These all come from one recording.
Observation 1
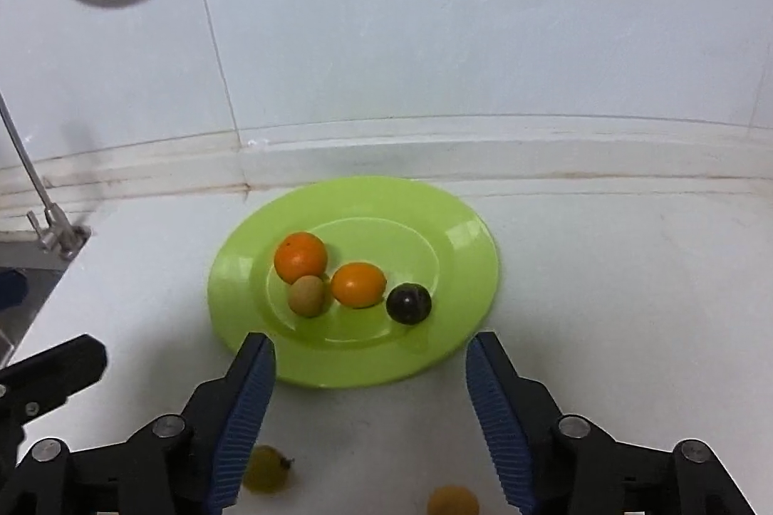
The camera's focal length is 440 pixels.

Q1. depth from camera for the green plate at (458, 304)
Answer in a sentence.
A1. The camera is 29.1 cm from the green plate at (458, 304).

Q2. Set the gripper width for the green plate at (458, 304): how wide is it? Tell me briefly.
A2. 21.8 cm

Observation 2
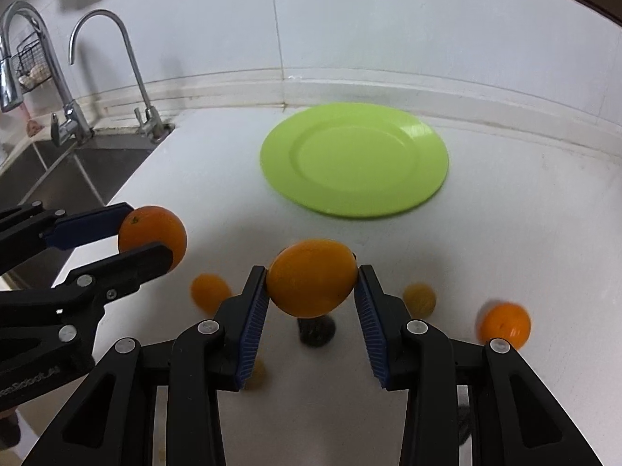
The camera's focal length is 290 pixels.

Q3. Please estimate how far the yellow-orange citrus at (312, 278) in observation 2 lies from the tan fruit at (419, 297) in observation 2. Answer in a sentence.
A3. I get 12.3 cm.

